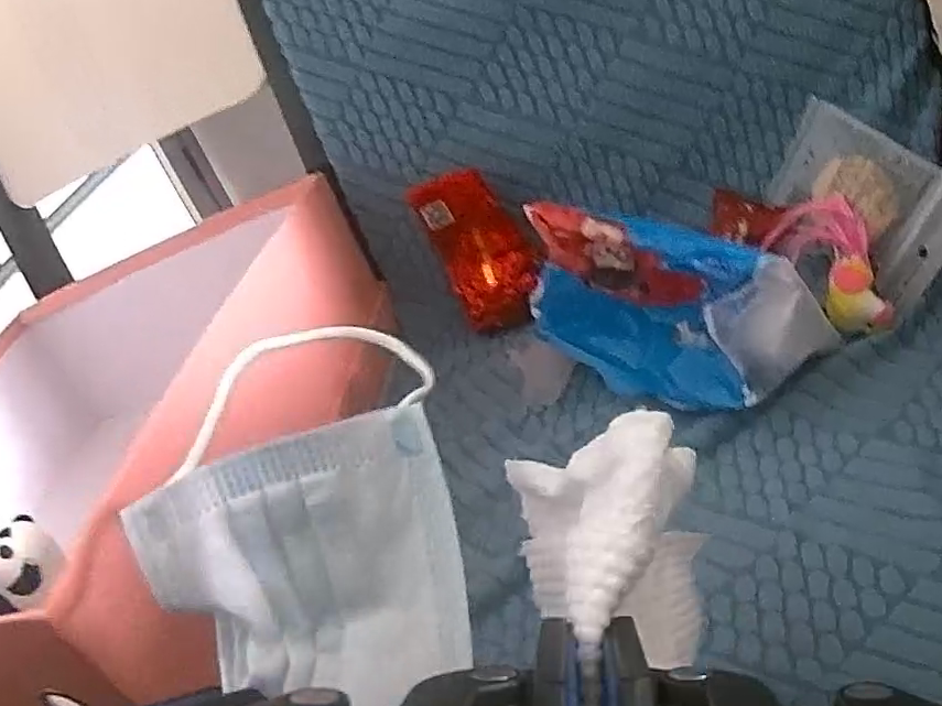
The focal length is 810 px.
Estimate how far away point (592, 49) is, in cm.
39.6
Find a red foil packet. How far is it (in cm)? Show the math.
Pixel: (488, 259)
Opposite edges: (445, 175), (521, 324)
Apparent size = √((521 - 445)² + (324 - 175)²) = 167 px
True size ≈ 9.9 cm
Depth = focal length · true size / apparent size = 810 · 9.9 / 167 = 48.0 cm
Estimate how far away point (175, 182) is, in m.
0.977
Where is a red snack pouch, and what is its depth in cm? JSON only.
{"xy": [739, 219], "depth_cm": 42.4}
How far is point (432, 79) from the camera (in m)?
0.414
